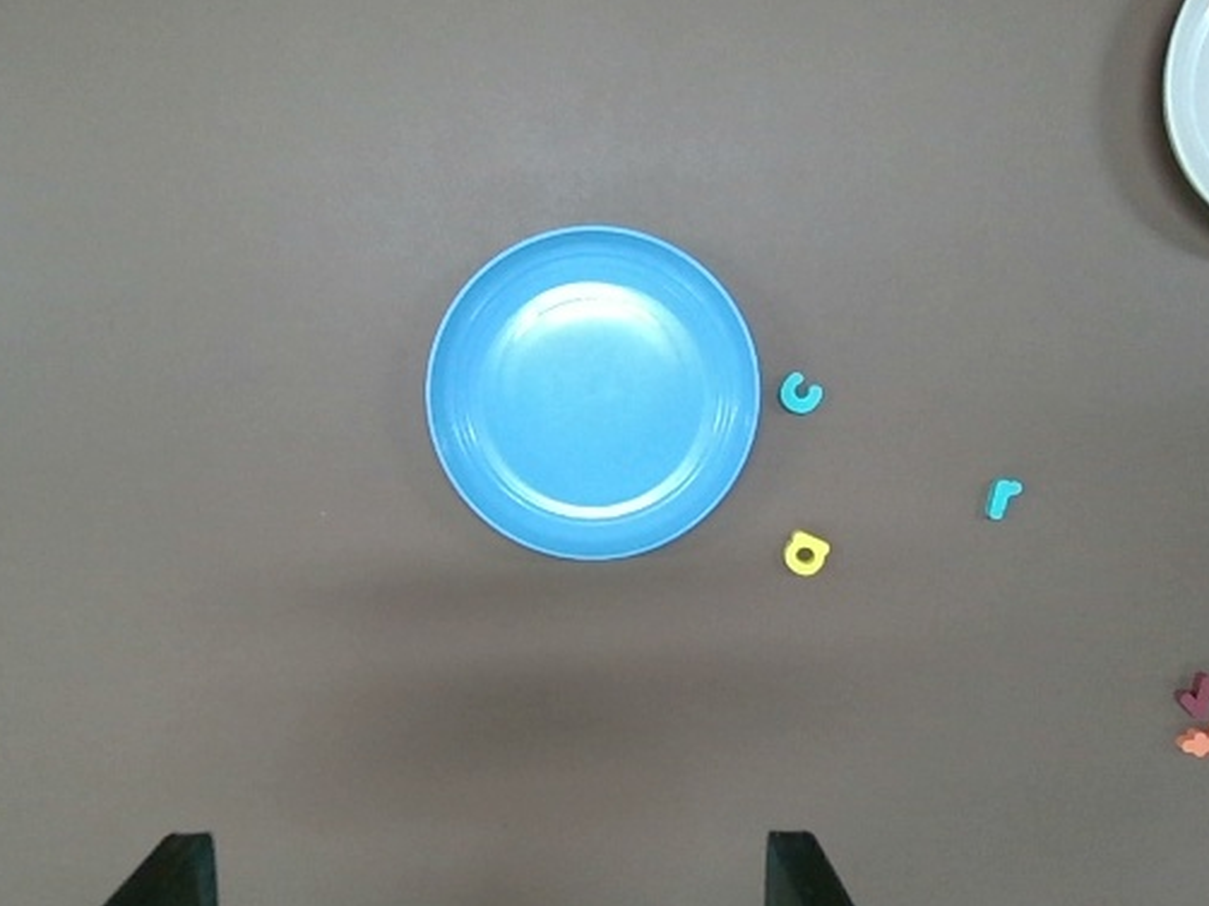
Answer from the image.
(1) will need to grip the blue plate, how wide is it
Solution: 0.198 metres
